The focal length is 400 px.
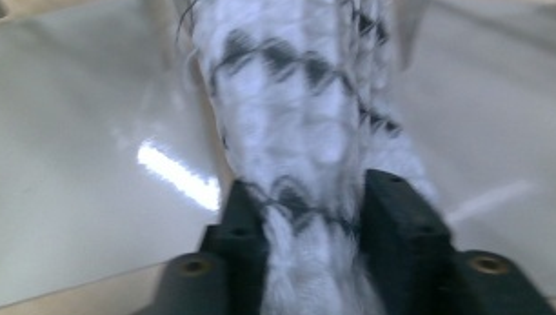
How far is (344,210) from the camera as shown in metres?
0.085

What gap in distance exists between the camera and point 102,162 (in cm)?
14.8

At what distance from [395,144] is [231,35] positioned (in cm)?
6.2

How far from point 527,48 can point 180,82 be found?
148 millimetres

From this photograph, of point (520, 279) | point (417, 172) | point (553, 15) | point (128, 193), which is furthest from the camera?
point (553, 15)

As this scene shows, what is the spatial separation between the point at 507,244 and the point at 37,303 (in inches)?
5.99

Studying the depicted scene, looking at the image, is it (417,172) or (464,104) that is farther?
(464,104)

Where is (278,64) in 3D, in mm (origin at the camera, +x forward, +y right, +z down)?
(89, 0, -20)

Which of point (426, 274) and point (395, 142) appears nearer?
point (426, 274)

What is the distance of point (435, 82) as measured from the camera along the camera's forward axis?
0.533 ft

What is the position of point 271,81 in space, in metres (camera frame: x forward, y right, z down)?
(0.088, -0.001, -0.017)

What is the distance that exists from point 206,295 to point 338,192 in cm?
3.5

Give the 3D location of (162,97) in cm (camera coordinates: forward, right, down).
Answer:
(16.3, -4.7, -2.4)

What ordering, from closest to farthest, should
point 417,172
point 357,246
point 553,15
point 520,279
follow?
point 520,279, point 357,246, point 417,172, point 553,15

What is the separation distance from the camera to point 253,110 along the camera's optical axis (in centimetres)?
8.6

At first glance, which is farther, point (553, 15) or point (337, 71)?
point (553, 15)

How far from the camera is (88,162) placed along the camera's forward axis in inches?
5.84

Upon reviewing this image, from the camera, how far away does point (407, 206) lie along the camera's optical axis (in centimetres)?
8.2

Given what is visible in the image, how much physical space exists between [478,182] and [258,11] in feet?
0.320

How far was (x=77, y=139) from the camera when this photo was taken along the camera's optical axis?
0.505 feet

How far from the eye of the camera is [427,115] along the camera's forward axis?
154mm

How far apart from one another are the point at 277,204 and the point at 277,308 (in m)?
0.020

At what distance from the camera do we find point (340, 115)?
0.087 metres
